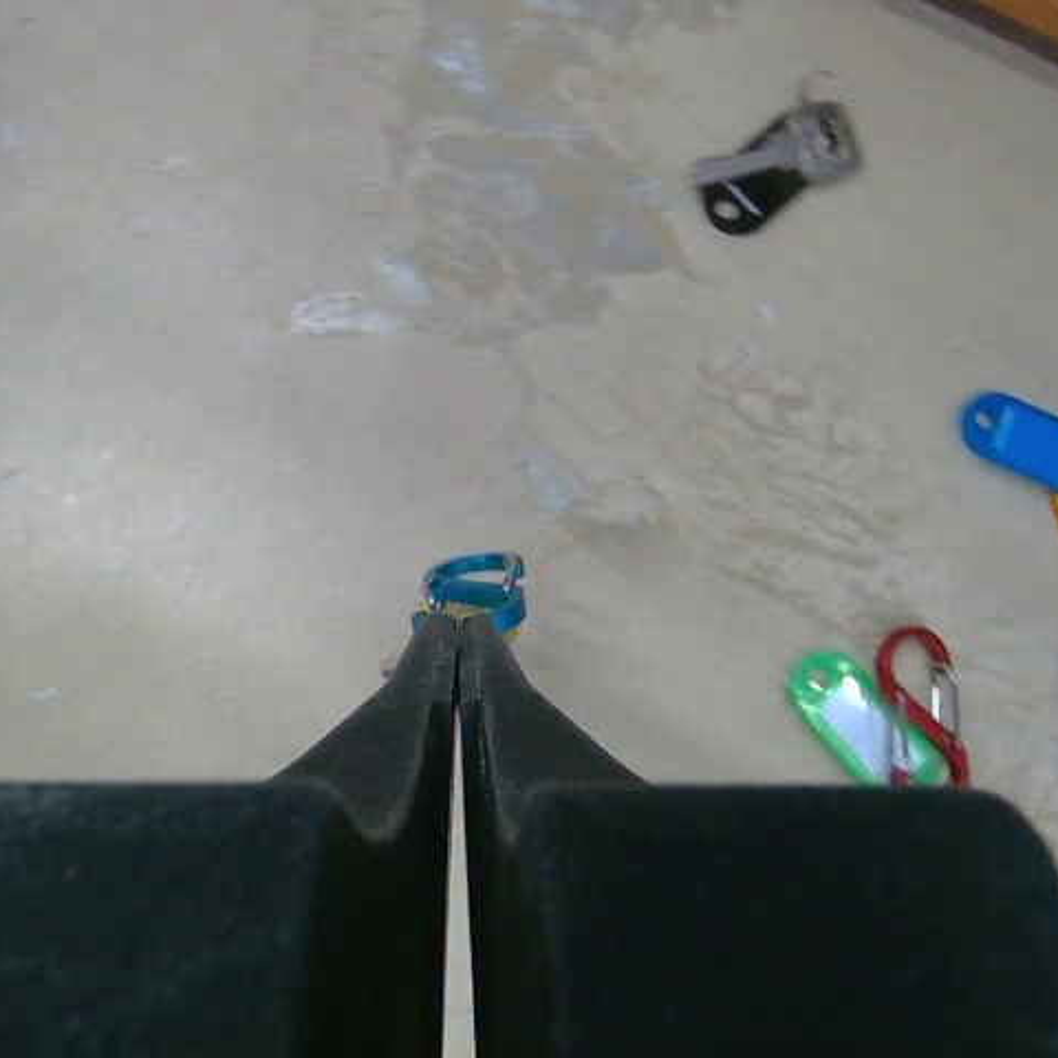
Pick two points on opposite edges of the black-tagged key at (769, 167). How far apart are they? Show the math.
Actual span ~ 5.3 cm
Endpoints: (703, 205), (849, 122)
Span in pixels = sqrt((849 - 703)**2 + (205 - 122)**2) = 168 px
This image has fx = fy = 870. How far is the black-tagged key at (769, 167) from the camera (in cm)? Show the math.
Depth = focal length * actual span / span in pixels = 870 * 5.3 / 168 = 27.4 cm
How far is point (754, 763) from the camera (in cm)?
23.9
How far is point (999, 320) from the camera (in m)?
0.256
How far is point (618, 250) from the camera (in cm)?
25.7
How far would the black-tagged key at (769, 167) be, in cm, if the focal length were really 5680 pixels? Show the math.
Depth = focal length * actual span / span in pixels = 5680 * 5.3 / 168 = 179.2 cm
